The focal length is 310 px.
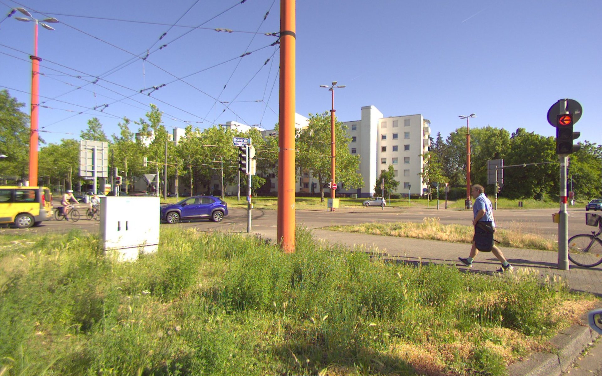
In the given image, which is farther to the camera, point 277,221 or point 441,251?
point 441,251

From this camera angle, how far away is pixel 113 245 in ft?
21.5

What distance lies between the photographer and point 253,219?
19164 millimetres

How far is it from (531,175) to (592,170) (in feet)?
50.4

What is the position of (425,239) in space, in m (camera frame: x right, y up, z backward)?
(4.05, -1.58, -10.21)

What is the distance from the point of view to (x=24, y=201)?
14736 mm

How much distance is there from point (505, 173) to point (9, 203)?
69.2 meters

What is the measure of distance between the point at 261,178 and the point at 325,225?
63308 millimetres

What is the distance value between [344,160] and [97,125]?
4507cm

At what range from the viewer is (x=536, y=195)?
2344 inches

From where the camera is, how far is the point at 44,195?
15.1 m

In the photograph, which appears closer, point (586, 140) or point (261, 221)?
point (261, 221)

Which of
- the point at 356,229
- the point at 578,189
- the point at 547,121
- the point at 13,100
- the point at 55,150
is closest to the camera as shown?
the point at 547,121

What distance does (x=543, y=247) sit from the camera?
901 cm

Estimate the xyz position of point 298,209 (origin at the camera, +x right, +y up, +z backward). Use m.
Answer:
(-0.45, -1.80, -30.41)

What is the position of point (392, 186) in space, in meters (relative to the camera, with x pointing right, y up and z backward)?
(20.75, 0.83, -71.97)

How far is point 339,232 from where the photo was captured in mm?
12083

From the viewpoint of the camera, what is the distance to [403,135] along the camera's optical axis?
233ft

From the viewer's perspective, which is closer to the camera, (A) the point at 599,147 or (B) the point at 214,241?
(B) the point at 214,241

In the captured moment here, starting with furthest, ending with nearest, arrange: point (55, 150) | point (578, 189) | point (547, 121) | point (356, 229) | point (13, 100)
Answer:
point (578, 189)
point (55, 150)
point (13, 100)
point (356, 229)
point (547, 121)

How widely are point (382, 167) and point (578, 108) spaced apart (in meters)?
67.9

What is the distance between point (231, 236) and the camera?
7.62m

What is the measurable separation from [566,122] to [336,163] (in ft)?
150
